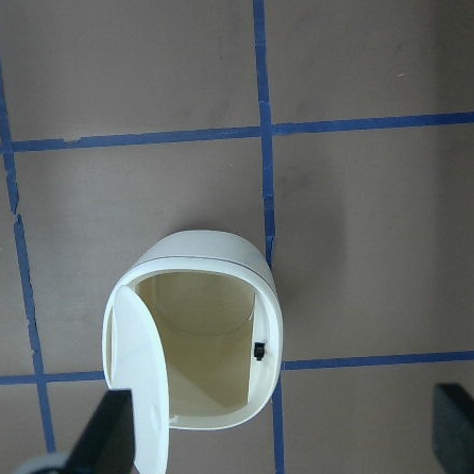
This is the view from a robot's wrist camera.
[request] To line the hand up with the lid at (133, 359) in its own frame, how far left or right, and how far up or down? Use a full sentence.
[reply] Aligning the claw with the lid at (133, 359) in the end effector's frame takes 0.084 m to the left and 0.046 m down.
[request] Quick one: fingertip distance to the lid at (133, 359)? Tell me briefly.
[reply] Distance from the fingertips to the lid at (133, 359): 0.181 m.
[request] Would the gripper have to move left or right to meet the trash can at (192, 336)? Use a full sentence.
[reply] Aligning the TCP with the trash can at (192, 336) requires a shift to the left.
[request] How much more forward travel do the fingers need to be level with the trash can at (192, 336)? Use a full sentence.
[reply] Looking down the gripper's axis, the fingertips are behind the trash can at (192, 336) by 0.322 m.
